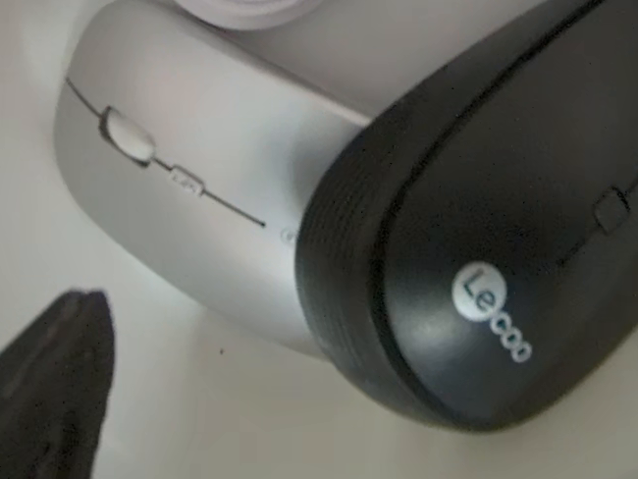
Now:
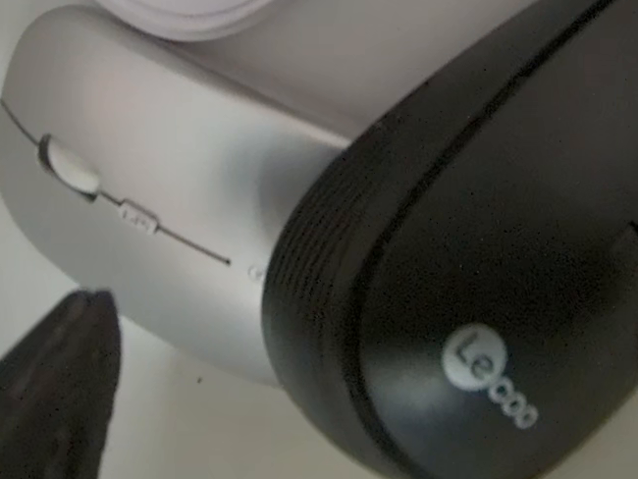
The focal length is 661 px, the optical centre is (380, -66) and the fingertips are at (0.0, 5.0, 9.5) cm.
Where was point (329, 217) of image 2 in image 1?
[359, 172]
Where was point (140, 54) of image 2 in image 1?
[197, 39]
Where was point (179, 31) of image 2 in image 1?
[234, 18]
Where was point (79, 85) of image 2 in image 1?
[140, 65]
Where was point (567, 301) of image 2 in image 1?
[559, 249]
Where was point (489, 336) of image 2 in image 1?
[492, 273]
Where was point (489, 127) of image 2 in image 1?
[494, 100]
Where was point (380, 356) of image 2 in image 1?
[400, 283]
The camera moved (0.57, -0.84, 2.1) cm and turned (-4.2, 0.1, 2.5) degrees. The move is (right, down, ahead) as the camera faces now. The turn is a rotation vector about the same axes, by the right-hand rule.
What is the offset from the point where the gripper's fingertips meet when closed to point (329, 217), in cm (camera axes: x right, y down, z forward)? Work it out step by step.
In image 1: (359, 172)
Lens distortion: small
Without the rotation = (359, 172) rotated by (4.2, -0.1, -2.5) degrees = (367, 119)
Parallax in y = 119 - 217 = -98 px
Pixels from centre = 119 - (-66) = 185 px
Depth = (focal length × move down - pixels from centre × move ahead) / parallax = (661 × (-0.84) - 185 × 2.1) / (-98) = (-555.24 - 388.5) / (-98) = -943.74 / (-98) = 9.6 cm
Right of the camera ≈ -0.7 cm
Down from the camera ≈ 3.9 cm
Offset = (right, down, depth) - fingertips = (-0.7, 3.9, 9.6) - (0.0, 5.0, 9.5) = (-0.7, -1.1, 0.1) cm
Between the fingers? maybe
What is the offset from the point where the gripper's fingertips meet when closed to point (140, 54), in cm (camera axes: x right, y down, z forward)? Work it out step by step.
In image 1: (197, 39)
Lens distortion: small
Without the rotation = (197, 39) rotated by (4.2, -0.1, -2.5) degrees = (201, -2)
Parallax in x = 201 - 140 = 61 px
Pixels from centre = 201 - 380 = -179 px
Depth = (focal length × move right - pixels from centre × move ahead) / parallax = (661 × 0.57 - (-179) × 2.1) / 61 = (376.77 - (-375.9)) / 61 = 752.67 / 61 = 12.3 cm
Right of the camera = (x - centre x) × depth / focal length = (140 - 380) × 12.3 / 661 = -4.5 cm
Down from the camera = (y - centre y) × depth / focal length = (54 - (-66)) × 12.3 / 661 = 2.2 cm
Offset = (right, down, depth) - fingertips = (-4.5, 2.2, 12.3) - (0.0, 5.0, 9.5) = (-4.5, -2.8, 2.8) cm
Between the fingers? no
